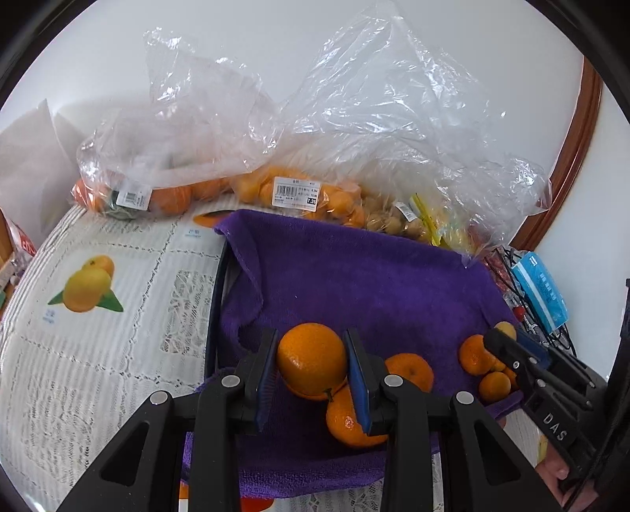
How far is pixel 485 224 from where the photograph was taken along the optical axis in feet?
0.69

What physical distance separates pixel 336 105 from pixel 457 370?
25.0cm

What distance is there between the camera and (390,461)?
1.92 inches

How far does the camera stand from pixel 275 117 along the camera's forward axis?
0.504 ft

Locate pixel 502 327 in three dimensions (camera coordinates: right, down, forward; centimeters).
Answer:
(15.1, 4.3, 14.4)

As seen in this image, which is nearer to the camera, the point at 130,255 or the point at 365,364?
the point at 365,364

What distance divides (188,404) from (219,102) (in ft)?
0.62

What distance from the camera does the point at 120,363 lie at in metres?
0.12

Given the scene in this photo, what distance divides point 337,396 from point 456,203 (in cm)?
24.1

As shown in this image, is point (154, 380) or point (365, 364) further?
point (154, 380)

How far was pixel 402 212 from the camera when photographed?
1.005 feet

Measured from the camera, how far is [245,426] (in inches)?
2.56

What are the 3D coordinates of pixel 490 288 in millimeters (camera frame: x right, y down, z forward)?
(242, 20, 261)

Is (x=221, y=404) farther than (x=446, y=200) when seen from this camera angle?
No

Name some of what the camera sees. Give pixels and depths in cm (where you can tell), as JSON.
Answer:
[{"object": "lace tablecloth", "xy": [118, 347]}, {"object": "price label", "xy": [295, 191], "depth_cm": 27.7}]

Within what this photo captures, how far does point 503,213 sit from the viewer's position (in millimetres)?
169

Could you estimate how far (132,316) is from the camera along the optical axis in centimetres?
14.5

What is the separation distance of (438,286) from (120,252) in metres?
0.36
